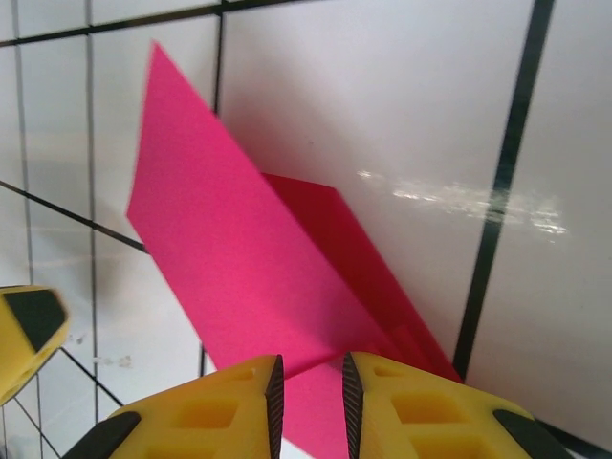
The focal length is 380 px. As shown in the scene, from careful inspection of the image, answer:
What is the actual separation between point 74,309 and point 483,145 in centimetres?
25.4

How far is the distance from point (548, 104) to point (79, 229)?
23.5 cm

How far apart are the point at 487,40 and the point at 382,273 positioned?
0.200 ft

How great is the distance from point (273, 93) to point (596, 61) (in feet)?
0.274

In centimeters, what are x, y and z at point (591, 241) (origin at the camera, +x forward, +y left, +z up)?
(7.7, -5.9, -0.2)

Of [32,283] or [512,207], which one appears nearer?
[512,207]

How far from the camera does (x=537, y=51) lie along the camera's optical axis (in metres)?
0.078

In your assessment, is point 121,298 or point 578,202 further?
point 121,298

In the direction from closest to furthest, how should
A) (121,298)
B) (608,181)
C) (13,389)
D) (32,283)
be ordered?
(608,181) → (13,389) → (121,298) → (32,283)

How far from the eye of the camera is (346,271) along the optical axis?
0.339 feet

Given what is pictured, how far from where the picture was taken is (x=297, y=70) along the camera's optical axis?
0.378 ft

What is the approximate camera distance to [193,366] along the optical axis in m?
0.168

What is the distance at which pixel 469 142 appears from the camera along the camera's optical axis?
8.9cm

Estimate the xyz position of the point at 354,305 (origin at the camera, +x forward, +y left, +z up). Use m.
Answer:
(0.091, -0.012, -0.017)

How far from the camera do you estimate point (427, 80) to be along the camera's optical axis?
0.092 meters

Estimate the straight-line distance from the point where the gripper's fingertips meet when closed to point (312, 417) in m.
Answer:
0.031

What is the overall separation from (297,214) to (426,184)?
3.7cm

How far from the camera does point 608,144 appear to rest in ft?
0.241

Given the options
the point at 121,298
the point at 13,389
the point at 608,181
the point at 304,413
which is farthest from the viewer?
the point at 121,298

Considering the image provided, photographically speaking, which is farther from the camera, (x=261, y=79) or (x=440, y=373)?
(x=261, y=79)

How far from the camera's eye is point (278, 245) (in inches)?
4.05

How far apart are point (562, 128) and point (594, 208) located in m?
0.018

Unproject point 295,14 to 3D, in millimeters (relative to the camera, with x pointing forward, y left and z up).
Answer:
(113, 3, 66)

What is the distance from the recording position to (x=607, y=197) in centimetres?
7.4

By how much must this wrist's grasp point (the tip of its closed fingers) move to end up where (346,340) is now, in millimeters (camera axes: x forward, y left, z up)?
(3, -8, 7)

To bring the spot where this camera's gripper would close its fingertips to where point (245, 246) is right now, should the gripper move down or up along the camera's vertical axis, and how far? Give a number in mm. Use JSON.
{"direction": "up", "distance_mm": 31}

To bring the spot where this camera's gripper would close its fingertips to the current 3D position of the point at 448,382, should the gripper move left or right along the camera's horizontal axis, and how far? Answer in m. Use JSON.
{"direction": "right", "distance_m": 0.026}
